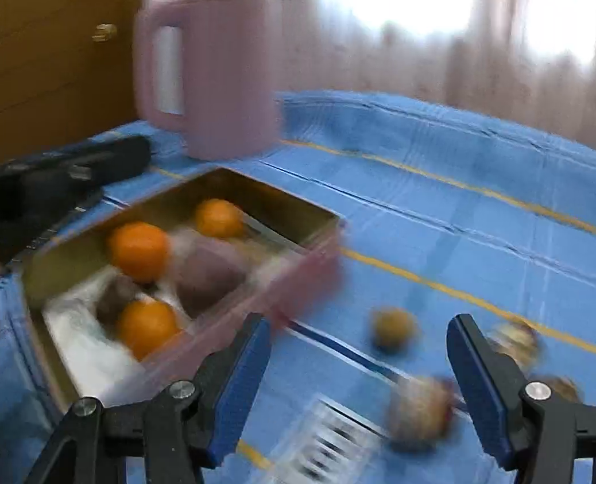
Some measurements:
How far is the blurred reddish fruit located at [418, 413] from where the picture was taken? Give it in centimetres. 13.1 centimetres.
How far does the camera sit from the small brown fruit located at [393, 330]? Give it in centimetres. 18.6 centimetres.
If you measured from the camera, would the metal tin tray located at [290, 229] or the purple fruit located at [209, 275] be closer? The purple fruit.
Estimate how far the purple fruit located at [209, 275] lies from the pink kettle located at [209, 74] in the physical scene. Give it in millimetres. 285 millimetres.
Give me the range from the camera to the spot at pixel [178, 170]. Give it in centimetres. 41.1 centimetres.
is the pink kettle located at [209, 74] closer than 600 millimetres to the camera Yes.
